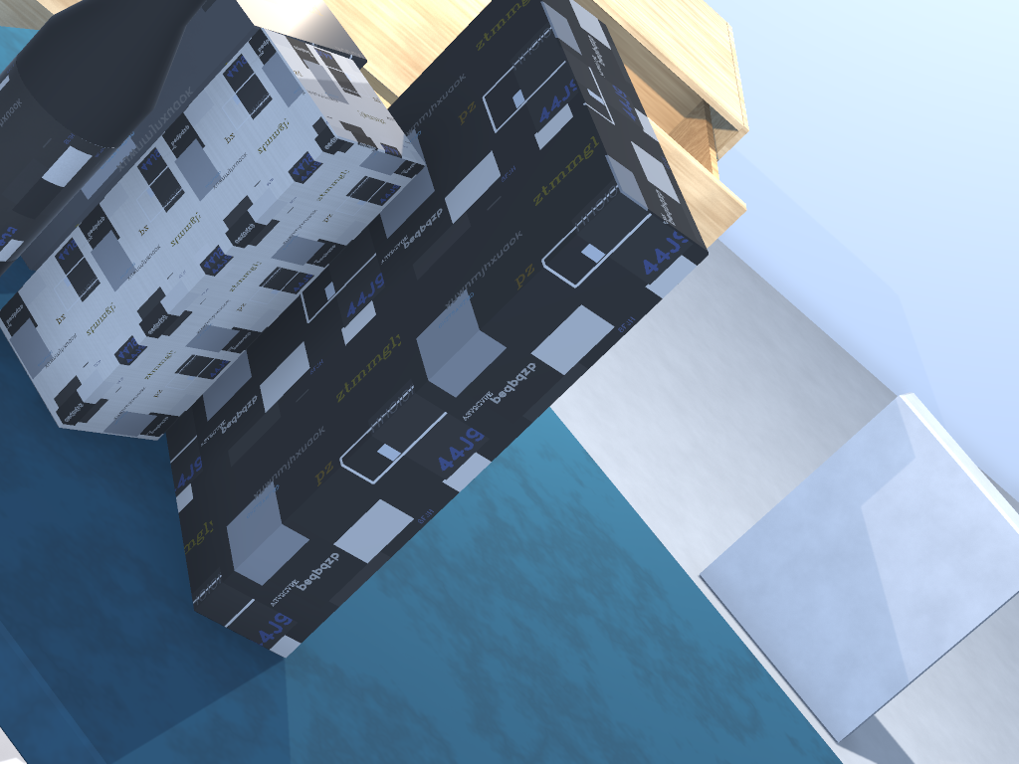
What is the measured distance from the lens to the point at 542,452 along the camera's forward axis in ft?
5.280

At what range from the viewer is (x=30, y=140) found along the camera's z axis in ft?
3.766

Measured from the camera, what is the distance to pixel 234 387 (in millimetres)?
1244

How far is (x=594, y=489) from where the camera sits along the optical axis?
5.339ft

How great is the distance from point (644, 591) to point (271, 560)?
0.448 meters

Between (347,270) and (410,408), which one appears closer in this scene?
(410,408)

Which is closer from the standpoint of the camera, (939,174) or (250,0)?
(250,0)

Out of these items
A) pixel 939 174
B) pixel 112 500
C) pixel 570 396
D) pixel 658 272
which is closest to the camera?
pixel 658 272

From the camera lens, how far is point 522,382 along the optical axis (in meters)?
1.133

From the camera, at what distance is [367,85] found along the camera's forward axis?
3.980ft

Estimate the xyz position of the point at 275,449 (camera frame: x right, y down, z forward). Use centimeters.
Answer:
(-10.6, 3.0, 118.9)

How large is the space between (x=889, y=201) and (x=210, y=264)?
3.514 meters

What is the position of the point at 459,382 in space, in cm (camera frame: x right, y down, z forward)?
(-2.2, 0.0, 112.6)

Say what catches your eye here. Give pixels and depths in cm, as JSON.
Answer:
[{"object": "box", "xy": [433, 322], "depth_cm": 114.0}]

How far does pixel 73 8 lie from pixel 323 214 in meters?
0.142

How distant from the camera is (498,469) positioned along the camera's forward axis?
154.0cm

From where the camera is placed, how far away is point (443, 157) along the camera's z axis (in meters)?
1.200

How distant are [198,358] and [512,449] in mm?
389
